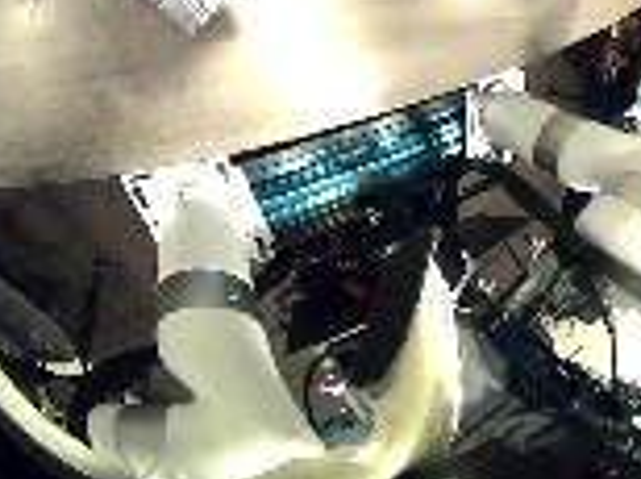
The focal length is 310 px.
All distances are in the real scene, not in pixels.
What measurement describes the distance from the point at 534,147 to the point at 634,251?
0.661 feet

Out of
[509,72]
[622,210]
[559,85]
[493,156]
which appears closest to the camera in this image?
[622,210]

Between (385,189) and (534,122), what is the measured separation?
0.779 feet

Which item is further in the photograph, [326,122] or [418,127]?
[418,127]

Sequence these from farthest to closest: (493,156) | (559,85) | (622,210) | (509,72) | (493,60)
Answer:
(559,85) > (493,156) > (509,72) > (493,60) > (622,210)

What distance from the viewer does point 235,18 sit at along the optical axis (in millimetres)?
194

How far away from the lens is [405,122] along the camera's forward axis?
1.365 feet

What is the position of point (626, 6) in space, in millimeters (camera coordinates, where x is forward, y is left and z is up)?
(273, -539, 338)

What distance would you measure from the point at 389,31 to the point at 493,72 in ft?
0.505

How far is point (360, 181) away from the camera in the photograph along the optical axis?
45.4cm

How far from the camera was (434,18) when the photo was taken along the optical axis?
224 millimetres

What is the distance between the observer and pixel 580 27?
0.276 meters

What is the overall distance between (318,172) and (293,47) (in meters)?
0.219

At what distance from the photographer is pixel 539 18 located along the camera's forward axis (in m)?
0.249

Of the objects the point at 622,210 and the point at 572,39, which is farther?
the point at 572,39

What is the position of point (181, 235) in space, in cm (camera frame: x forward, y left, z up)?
(33.7, 13.8, -0.7)

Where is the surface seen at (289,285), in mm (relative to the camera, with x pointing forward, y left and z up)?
(623, 56, -82)

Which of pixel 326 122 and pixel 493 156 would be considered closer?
pixel 326 122

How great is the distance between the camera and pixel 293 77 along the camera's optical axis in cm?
23.8

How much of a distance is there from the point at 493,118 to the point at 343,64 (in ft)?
0.937

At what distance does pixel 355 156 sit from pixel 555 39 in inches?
12.78

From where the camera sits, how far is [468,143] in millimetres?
463

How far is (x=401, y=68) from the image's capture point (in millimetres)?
254
